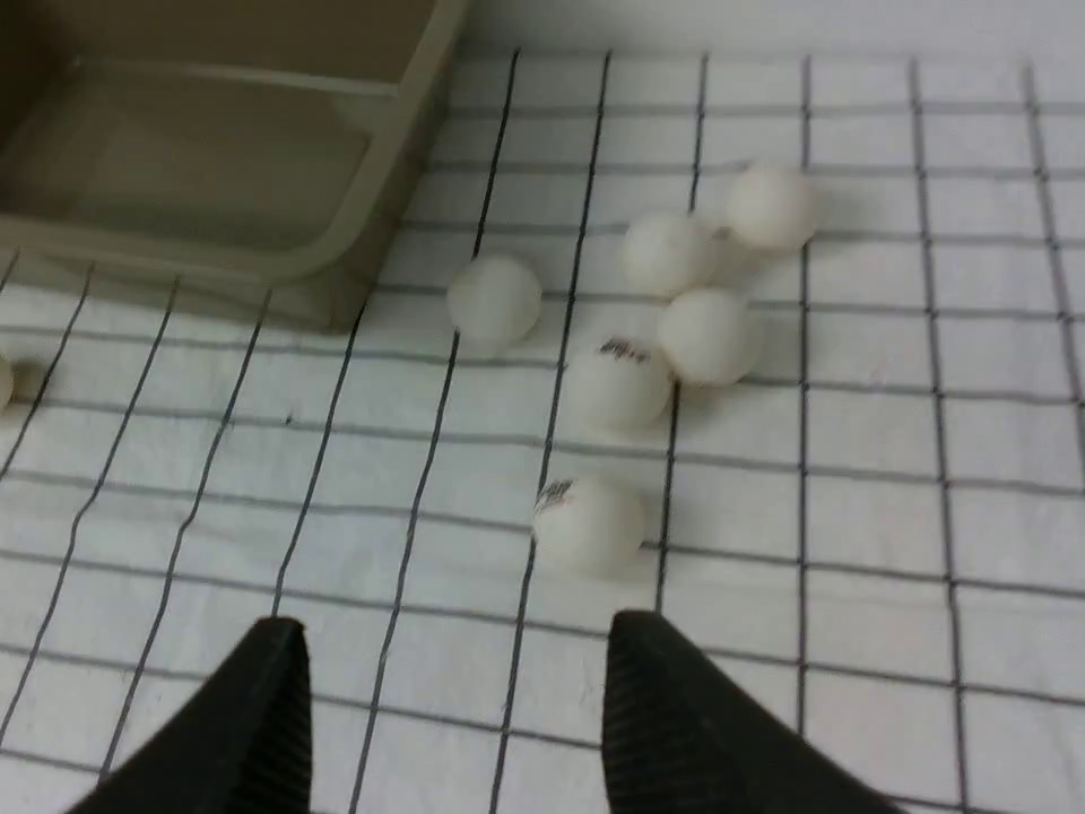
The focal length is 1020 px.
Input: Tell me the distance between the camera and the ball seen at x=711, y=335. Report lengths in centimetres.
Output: about 39.0 centimeters
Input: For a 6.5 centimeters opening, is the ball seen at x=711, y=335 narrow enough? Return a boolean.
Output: true
